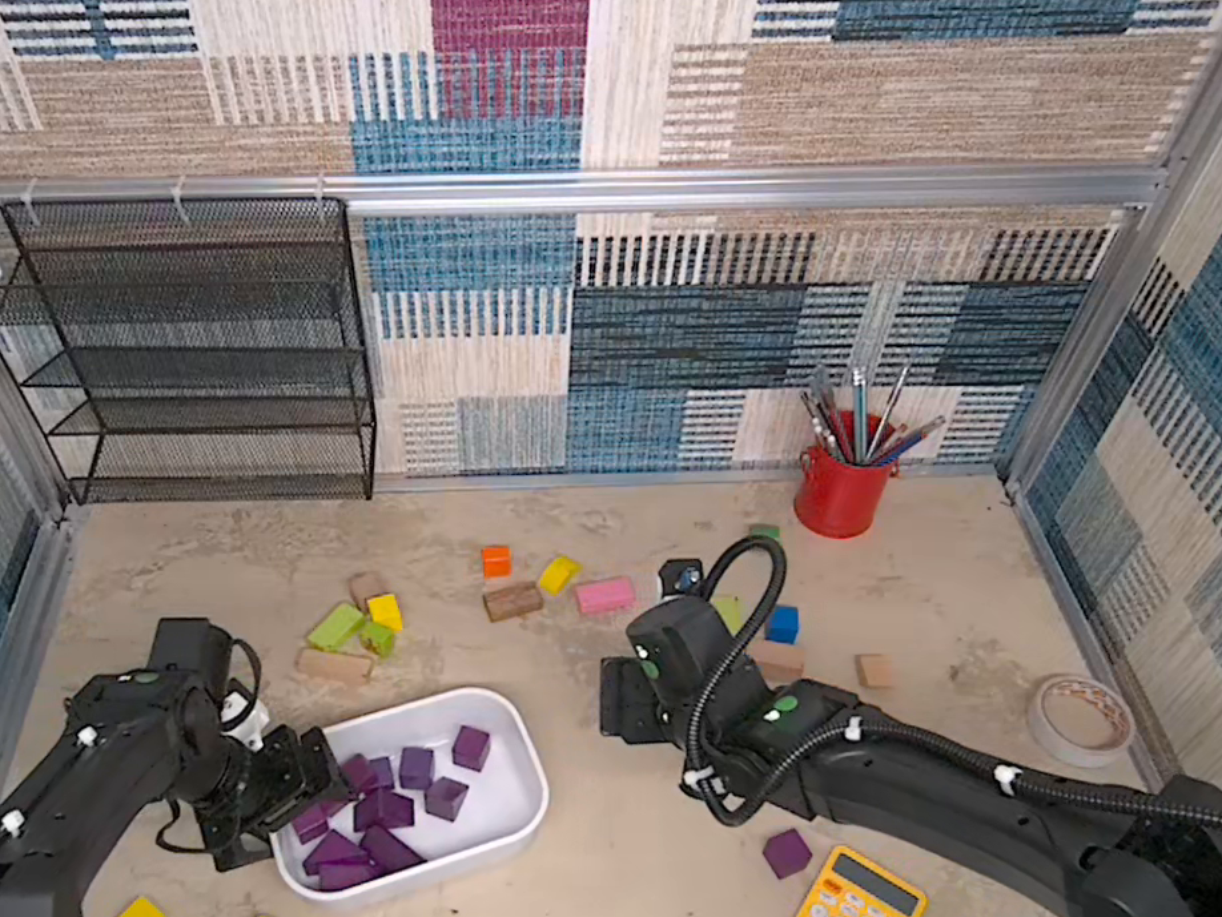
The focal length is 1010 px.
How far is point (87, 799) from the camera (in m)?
0.54
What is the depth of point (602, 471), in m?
1.27
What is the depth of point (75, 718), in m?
0.63
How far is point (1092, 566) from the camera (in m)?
1.14
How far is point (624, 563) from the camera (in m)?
1.15
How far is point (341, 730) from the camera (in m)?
0.95
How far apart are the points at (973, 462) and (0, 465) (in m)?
1.18
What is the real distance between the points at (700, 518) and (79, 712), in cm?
76.7
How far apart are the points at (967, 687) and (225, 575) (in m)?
0.81
